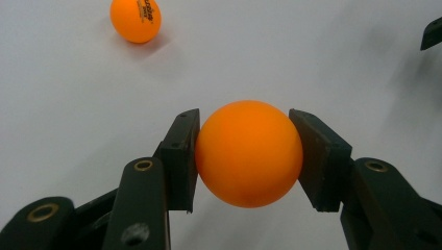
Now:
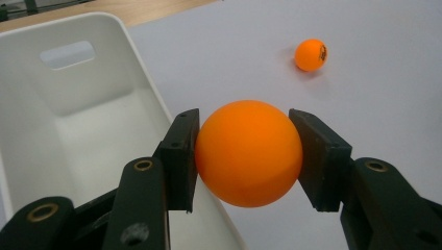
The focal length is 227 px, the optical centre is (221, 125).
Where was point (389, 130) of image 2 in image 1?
[273, 96]
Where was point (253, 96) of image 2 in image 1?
[55, 107]
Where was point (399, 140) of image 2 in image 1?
[288, 105]
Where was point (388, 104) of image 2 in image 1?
[267, 60]
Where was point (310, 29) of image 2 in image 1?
out of view
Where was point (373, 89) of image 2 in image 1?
[244, 43]
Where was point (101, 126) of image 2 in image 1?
out of view
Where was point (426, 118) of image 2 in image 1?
[316, 64]
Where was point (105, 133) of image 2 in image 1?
out of view
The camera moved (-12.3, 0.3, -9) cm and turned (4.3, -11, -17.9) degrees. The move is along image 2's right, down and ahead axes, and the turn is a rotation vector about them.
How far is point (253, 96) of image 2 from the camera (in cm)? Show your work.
Match in image 1: (55, 107)
Lens distortion: small
With the camera's turn undone = (55, 107) rotated by (-4.3, 11, 17.9) degrees = (124, 87)
Disparity in x = 124 - 253 = -129 px
Pixels from centre = 124 - 221 = -97 px
Depth = (focal length * move right - pixels from centre * move ahead) / disparity = (227 * (-12.3) - (-97) * (-9)) / (-129) = (-2792.1 - 873) / (-129) = -3665.1 / (-129) = 28.4 cm
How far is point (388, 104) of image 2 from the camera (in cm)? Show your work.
Match in image 1: (267, 60)
Lens distortion: small
With the camera's turn undone = (267, 60) rotated by (-4.3, 11, 17.9) degrees = (329, 99)
Disparity in x = 329 - 388 = -59 px
Pixels from centre = 329 - 221 = 108 px
Depth = (focal length * move right - pixels from centre * move ahead) / disparity = (227 * (-12.3) - 108 * (-9)) / (-59) = (-2792.1 - (-972)) / (-59) = -1820.1 / (-59) = 30.8 cm
